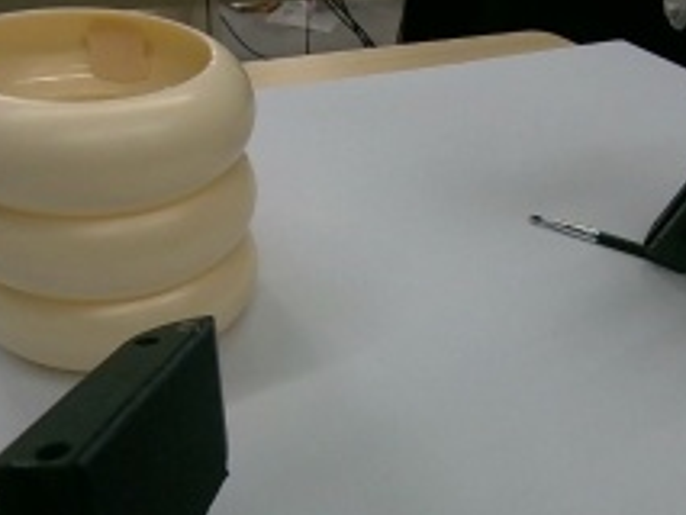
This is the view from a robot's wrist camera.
Query: What's the range from the camera to the cream ribbed holder at pixel 78,175? Answer in mm.
Result: around 207mm
Query: How far are the cream ribbed holder at pixel 78,175 and the spot at pixel 533,481 from each other? Answer in mm.
Result: around 169mm
Query: From where this photo was taken, how far away is the spot at pixel 504,494? Answer in mm.
Result: around 222mm
Query: the spot at pixel 487,439 further than 600mm from cam
(yes/no)
Result: no
Query: depth from camera for the spot at pixel 394,98
Answer in mm.
Result: around 484mm
